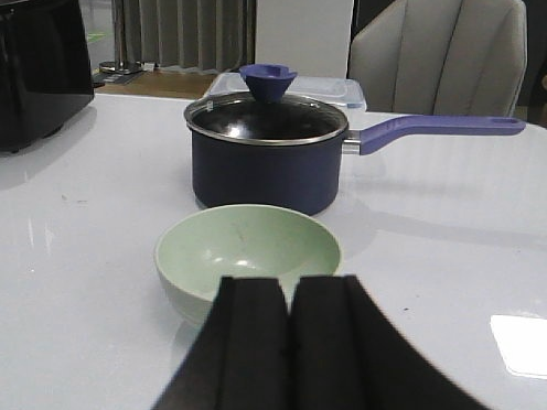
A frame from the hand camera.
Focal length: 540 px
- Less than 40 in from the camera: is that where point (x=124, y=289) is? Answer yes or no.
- yes
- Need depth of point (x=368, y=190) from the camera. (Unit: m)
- 0.633 m
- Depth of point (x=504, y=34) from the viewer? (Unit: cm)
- 140.8 cm
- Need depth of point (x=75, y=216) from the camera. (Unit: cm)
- 54.2 cm
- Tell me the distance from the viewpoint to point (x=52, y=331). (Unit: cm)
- 39.6 cm
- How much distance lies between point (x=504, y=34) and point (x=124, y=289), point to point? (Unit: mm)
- 1314 mm
